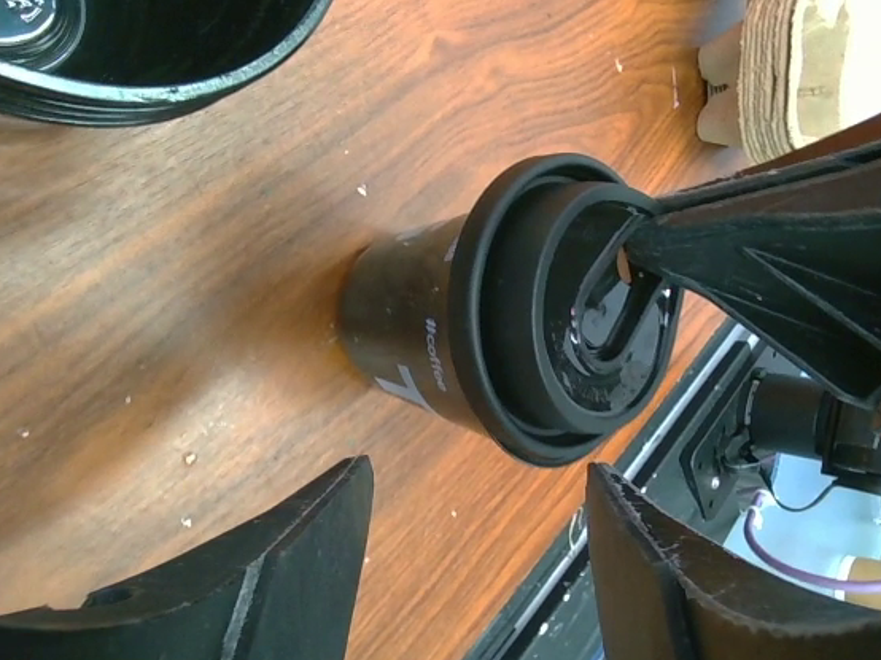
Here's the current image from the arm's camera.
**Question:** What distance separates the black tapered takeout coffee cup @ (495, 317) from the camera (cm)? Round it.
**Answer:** 16 centimeters

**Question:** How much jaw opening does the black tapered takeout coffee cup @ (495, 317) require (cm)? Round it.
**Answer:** 10 centimeters

